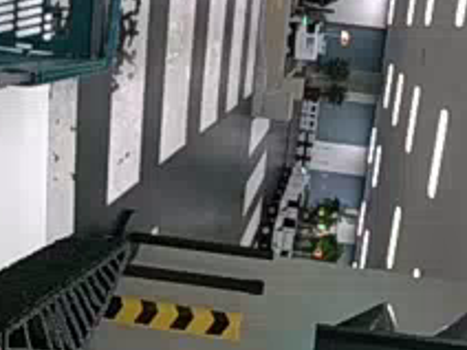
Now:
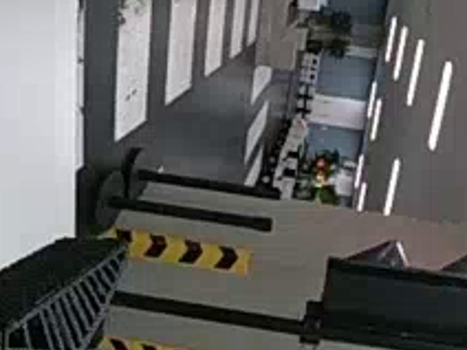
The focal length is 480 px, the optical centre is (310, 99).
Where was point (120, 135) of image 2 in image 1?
[112, 198]
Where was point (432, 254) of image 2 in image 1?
[429, 313]
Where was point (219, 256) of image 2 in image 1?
[210, 321]
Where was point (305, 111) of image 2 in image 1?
[305, 158]
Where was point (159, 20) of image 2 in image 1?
[153, 82]
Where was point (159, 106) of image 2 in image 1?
[153, 166]
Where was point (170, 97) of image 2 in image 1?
[164, 157]
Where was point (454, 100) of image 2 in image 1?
[451, 148]
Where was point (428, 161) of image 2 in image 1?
[428, 211]
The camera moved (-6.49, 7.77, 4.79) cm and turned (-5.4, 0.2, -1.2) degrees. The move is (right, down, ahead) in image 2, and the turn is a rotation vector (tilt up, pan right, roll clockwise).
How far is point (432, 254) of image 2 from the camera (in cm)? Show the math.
Match in image 1: (429, 313)
Lens distortion: small
Corrected for the turn = (429, 313) rotated by (5.4, -0.2, 1.2) degrees = (419, 263)
Parallax in x = 419 - 432 = -13 px
Pixels from centre = 419 - 310 = 109 px
Depth = (focal length * move right - pixels from centre * move ahead) / parallax = (480 * (-6.49) - 109 * 4.79) / (-13) = (-3115.2 - 522.11) / (-13) = -3637.31 / (-13) = 279.8 cm
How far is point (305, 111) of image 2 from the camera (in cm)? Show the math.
Match in image 1: (305, 158)
Lens distortion: small
Corrected for the turn = (305, 158) rotated by (5.4, -0.2, 1.2) degrees = (303, 112)
Parallax in x = 303 - 305 = -2 px, too small to triangulate
Estimated depth ~ 1491.5 cm
